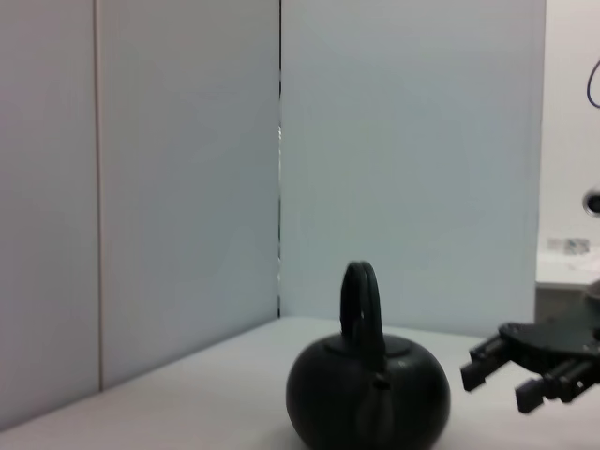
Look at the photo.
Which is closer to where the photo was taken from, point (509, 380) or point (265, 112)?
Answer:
point (509, 380)
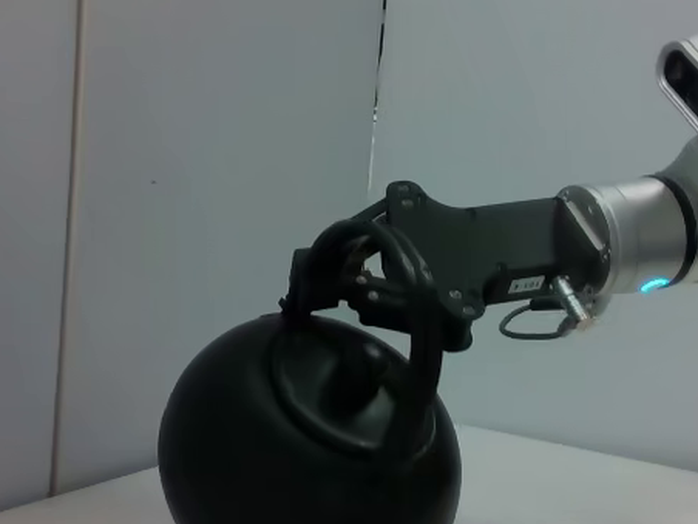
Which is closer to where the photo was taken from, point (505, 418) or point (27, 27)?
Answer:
point (27, 27)
